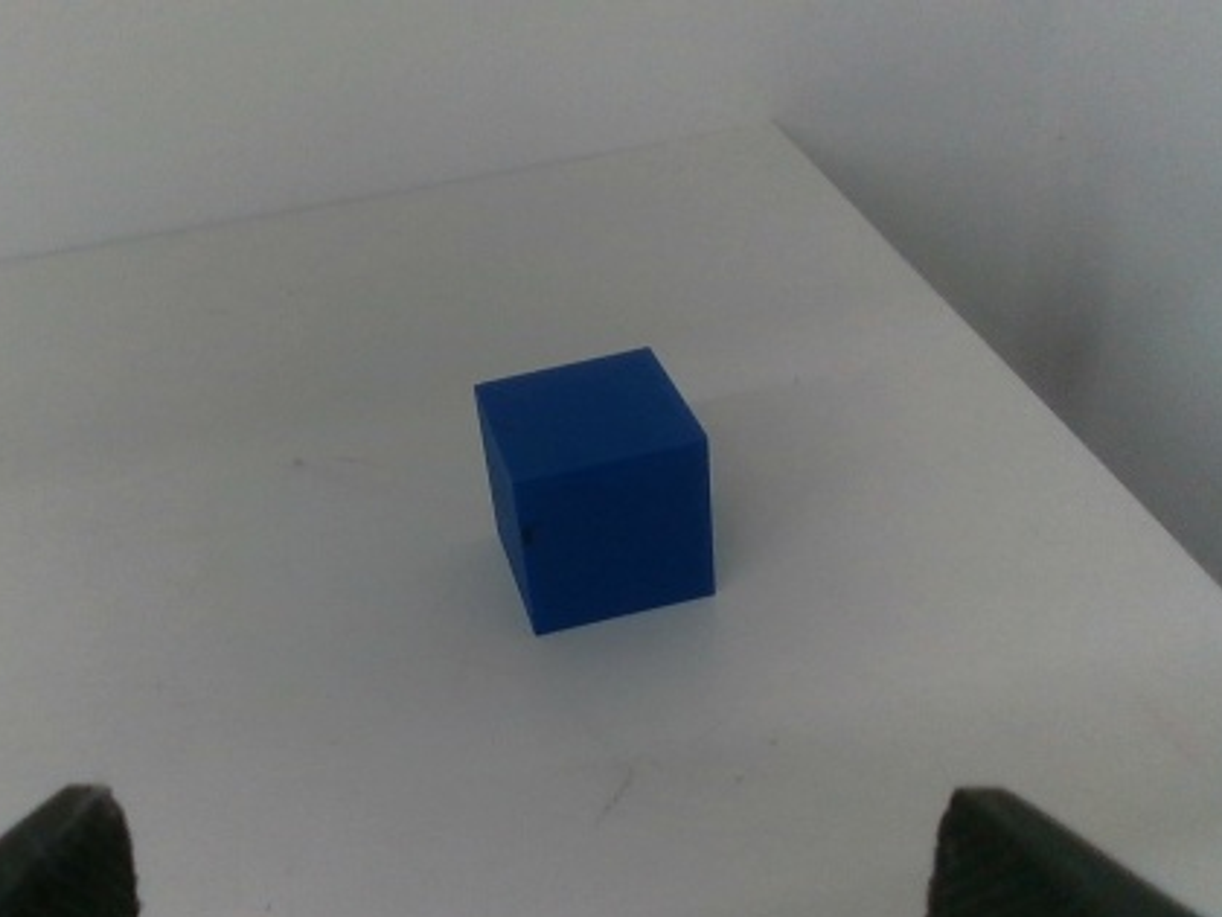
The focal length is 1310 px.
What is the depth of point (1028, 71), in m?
0.622
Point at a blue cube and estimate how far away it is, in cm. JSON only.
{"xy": [597, 452], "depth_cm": 32.3}
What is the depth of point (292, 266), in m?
0.577
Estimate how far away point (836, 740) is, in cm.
30.3
